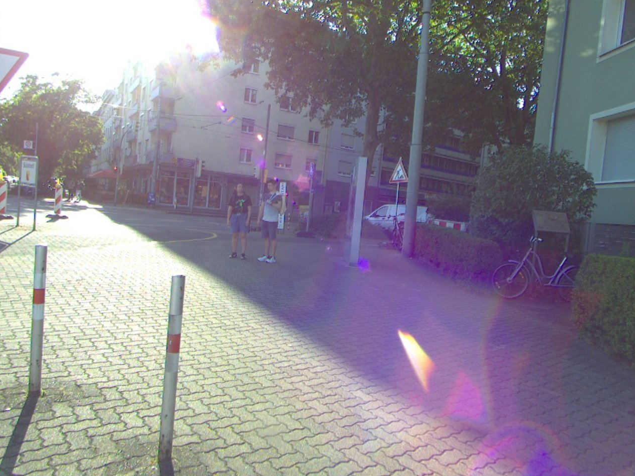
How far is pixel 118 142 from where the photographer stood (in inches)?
2596

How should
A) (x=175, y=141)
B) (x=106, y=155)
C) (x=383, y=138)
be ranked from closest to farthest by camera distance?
(x=383, y=138), (x=175, y=141), (x=106, y=155)

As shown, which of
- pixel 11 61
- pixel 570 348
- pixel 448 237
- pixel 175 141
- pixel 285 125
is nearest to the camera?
pixel 570 348

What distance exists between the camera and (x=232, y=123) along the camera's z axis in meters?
45.2

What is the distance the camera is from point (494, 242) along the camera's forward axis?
988 cm

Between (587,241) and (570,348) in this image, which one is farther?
(587,241)

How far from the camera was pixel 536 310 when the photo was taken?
7927mm

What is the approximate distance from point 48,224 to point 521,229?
43.6 ft

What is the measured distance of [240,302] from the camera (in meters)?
6.66

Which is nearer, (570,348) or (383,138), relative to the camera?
(570,348)

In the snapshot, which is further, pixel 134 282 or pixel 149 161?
pixel 149 161

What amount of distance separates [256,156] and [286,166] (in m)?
3.44

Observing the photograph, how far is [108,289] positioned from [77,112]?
1540 inches

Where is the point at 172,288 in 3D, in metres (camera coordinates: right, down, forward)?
(-2.10, 0.70, 7.10)

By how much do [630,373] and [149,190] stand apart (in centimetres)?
4480

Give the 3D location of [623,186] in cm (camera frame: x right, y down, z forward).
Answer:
(645, -105, 1045)

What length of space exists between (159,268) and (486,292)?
19.1 ft

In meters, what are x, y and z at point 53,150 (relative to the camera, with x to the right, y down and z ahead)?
(-22.84, -7.26, 42.12)

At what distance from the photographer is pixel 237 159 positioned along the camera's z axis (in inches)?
1801

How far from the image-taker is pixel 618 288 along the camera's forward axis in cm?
518

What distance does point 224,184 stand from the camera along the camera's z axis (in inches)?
1781

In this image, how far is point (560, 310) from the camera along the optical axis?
8059 millimetres

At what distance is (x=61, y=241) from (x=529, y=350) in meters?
9.89
